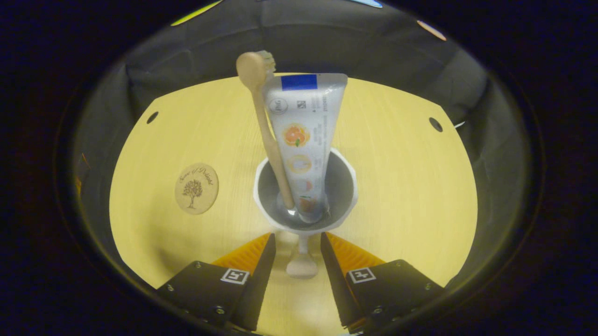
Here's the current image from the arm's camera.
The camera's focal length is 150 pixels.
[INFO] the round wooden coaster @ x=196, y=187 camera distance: 19.4 cm
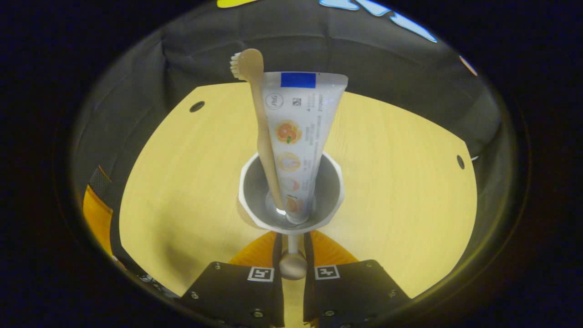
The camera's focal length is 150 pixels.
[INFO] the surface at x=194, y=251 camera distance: 17.1 cm
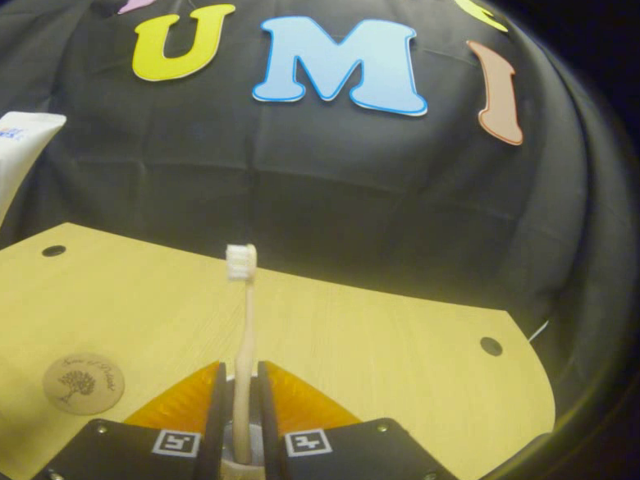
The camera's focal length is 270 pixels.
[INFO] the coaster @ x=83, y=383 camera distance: 13.7 cm
